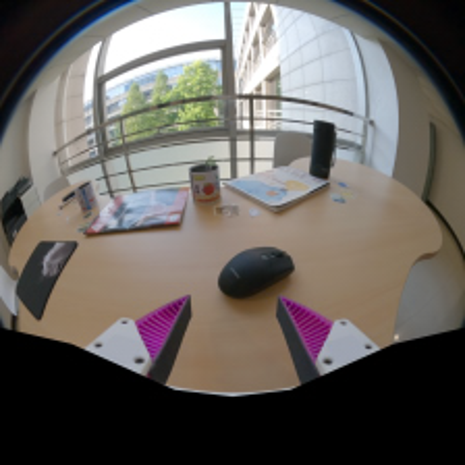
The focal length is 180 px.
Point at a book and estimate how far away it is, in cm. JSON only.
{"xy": [156, 206], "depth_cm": 43.2}
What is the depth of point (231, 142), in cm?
160.6
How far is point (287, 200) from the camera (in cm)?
41.7
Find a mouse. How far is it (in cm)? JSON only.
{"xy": [248, 272], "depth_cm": 22.2}
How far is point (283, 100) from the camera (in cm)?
127.1
